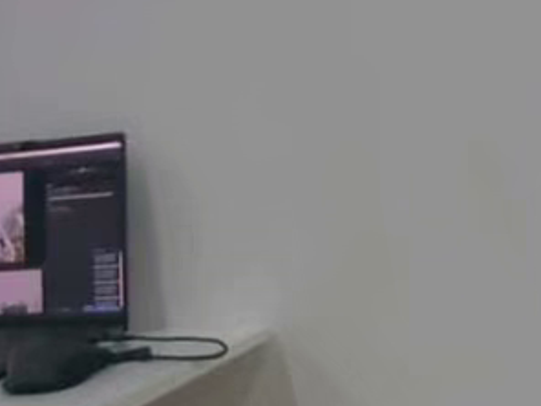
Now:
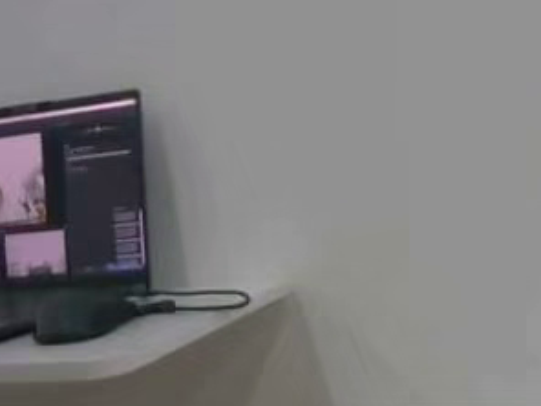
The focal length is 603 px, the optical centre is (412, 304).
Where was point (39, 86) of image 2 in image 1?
[24, 125]
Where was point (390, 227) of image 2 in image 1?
[371, 276]
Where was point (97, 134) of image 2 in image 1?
[81, 175]
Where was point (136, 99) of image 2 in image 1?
[121, 142]
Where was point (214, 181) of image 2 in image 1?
[197, 225]
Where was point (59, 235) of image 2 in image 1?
[36, 274]
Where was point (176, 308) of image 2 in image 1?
[152, 356]
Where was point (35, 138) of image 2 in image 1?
[17, 176]
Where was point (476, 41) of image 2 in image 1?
[459, 98]
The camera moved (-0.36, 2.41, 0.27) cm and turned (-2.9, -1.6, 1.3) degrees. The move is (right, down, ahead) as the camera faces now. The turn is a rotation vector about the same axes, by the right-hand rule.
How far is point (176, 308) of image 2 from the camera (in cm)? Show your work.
Match in image 1: (152, 356)
Lens distortion: small
With the camera's turn undone = (152, 356) rotated by (2.9, 1.6, -1.3) degrees = (173, 331)
Parallax in y = 331 - 308 = 23 px
Pixels from centre = 331 - 304 = 27 px
Depth = (focal length * move down - pixels from centre * move ahead) / parallax = (603 * 2.41 - 27 * 0.27) / 23 = (1453.23 - 7.29) / 23 = 1445.94 / 23 = 62.9 cm
